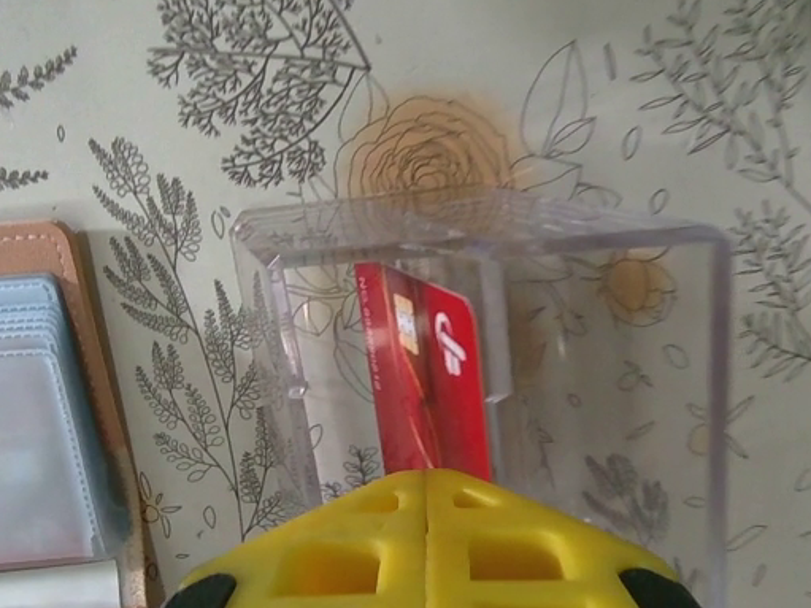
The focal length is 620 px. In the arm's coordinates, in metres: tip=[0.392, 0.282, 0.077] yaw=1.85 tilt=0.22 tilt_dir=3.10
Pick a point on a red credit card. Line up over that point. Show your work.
Red credit card: at (418, 324)
Spot straight below the gripper: (415, 435)
Offset right in the picture: about 0.001 m
Offset up in the picture: about 0.019 m
Picture right, in the arm's axes = (cos(yaw), sin(yaw)) = (cos(1.85), sin(1.85)) = (-0.276, 0.961)
Picture up, in the arm's axes = (-sin(yaw), cos(yaw)) = (-0.961, -0.276)
Move = offset right * picture right + offset up * picture up = 0.001 * (-0.276, 0.961) + 0.019 * (-0.961, -0.276) = (-0.019, -0.004) m
Target = tip + move = (0.392, 0.282) + (-0.019, -0.004) = (0.373, 0.278) m
Length of the move = sqrt((-0.019)^2 + (-0.004)^2) = 0.019 m
Lined up before moving (within 0.02 m)? 0.019 < 0.02, so yes
